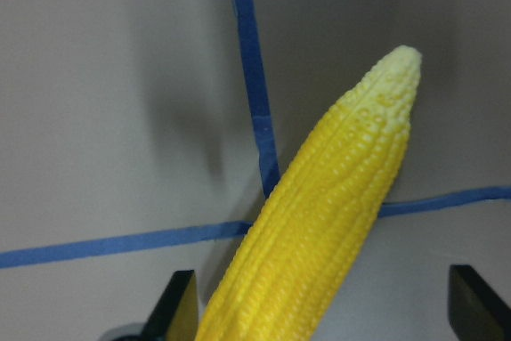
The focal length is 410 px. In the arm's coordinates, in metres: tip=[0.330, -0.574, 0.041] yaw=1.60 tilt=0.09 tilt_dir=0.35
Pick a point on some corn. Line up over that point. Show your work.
Corn: pixel (294, 260)
Where the gripper would land: (314, 250)
Error right in the picture ≈ -0.009 m
Error up in the picture ≈ -0.005 m
Picture right, in the arm's axes = (cos(yaw), sin(yaw)) = (cos(1.60), sin(1.60)) = (-0.029, 1.000)
Picture up, in the arm's axes = (-sin(yaw), cos(yaw)) = (-1.000, -0.029)
Move = error right × picture right + error up × picture up = -0.009 × (-0.029, 1.000) + (-0.005) × (-1.000, -0.029) = (0.005, -0.009) m
New position = tip + move = (0.330, -0.574) + (0.005, -0.009) = (0.335, -0.583) m
Distance to move = √(0.005² + (-0.009)²) = 0.010 m
Lined up to begin with (within 0.02 m)? 0.010 < 0.02, so yes
